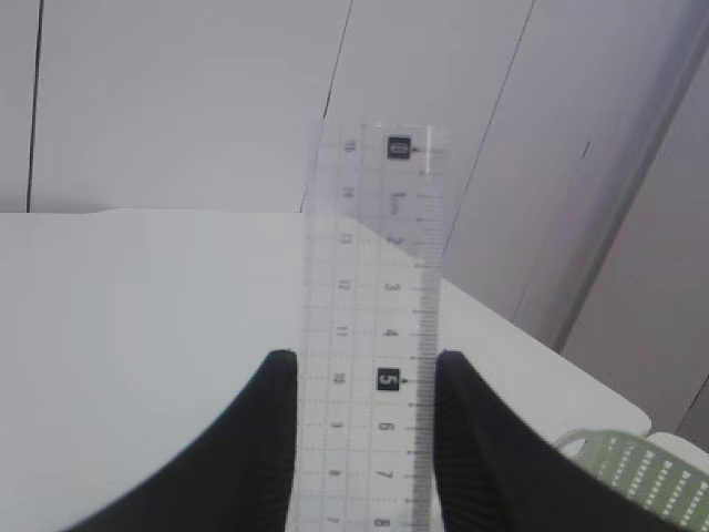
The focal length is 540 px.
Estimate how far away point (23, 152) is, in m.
0.652
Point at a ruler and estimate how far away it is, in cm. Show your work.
Position in the image: (371, 333)
Opposite edges: (304, 323), (435, 329)
Apparent size = √((435 − 304)² + (329 − 323)²) = 131 px
True size ≈ 2.8 cm
Distance from the camera = focal length × true size / apparent size = 540 × 2.8 / 131 = 11.5 cm
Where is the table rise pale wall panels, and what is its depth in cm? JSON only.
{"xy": [166, 99], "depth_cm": 72.0}
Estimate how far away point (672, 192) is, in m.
1.521
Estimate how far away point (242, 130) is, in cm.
80.0
